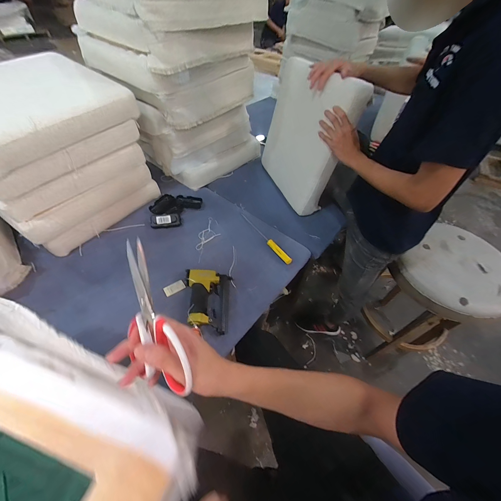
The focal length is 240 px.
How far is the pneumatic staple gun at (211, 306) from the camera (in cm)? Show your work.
Edges: (218, 272), (218, 334)
Real span parallel to the image plane ≈ 18.4 cm
Apparent span = 334 - 272 = 62 px
Depth = focal length · real span / apparent span = 240 · 18.4 / 62 = 71.2 cm
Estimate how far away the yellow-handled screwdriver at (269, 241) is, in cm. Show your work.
Edges: (240, 214), (290, 263)
Real span parallel to the image plane ≈ 26.6 cm
Apparent span = √((290 - 240)² + (263 - 214)²) = 70 px
Depth = focal length · real span / apparent span = 240 · 26.6 / 70 = 91.2 cm
